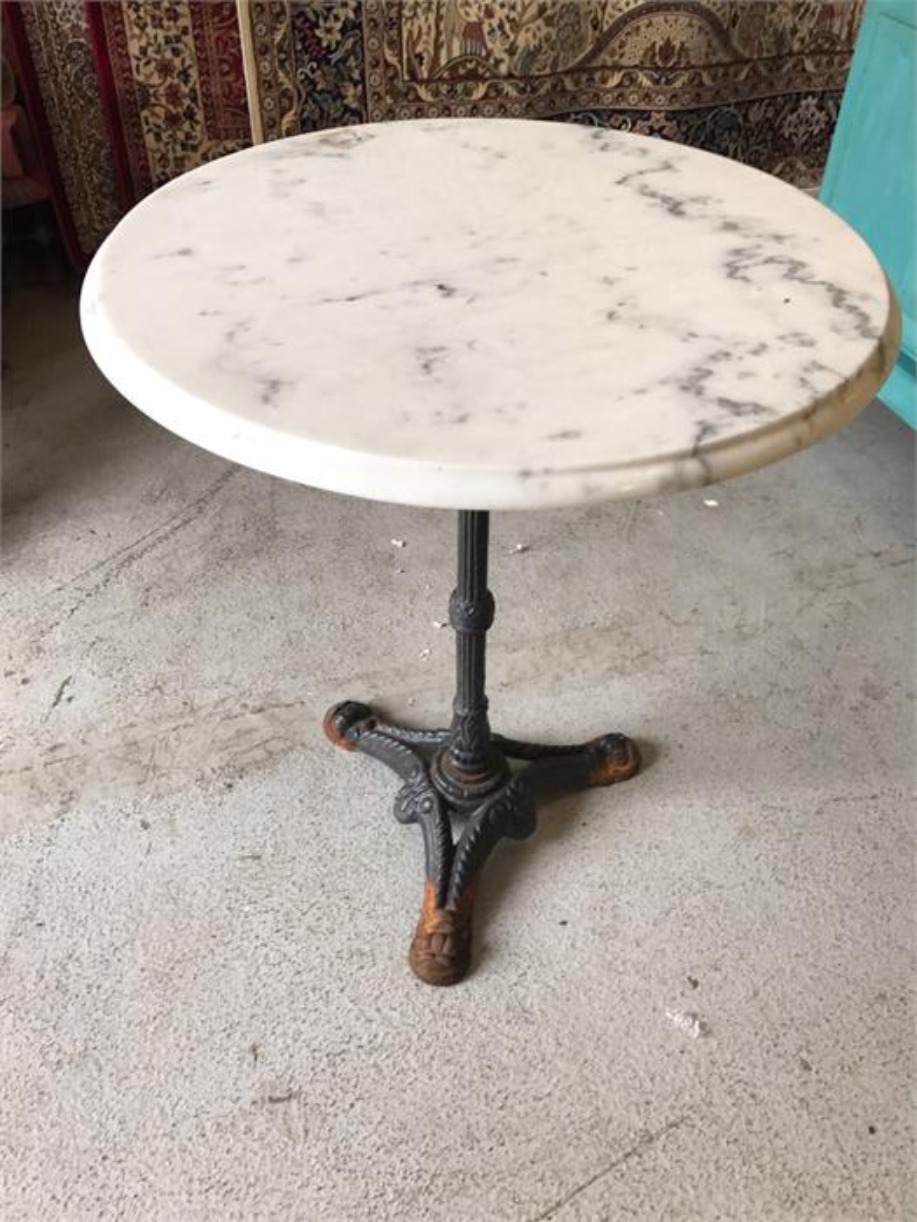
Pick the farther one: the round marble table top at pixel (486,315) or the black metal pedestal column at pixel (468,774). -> the black metal pedestal column
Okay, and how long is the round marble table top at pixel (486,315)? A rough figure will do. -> about 60 centimeters
